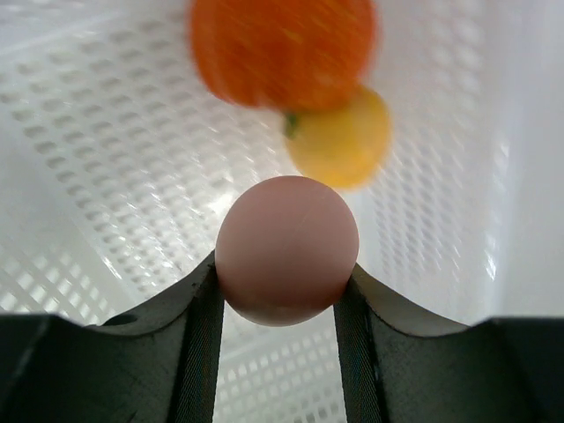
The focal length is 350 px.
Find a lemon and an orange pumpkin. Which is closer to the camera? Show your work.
Lemon: pixel (344, 141), depth: about 18.2 cm
Orange pumpkin: pixel (282, 48), depth: about 14.3 cm
Comparison: 14.3 < 18.2
Closer: orange pumpkin
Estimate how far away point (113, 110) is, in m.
0.19
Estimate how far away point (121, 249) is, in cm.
23.0
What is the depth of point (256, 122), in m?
0.21
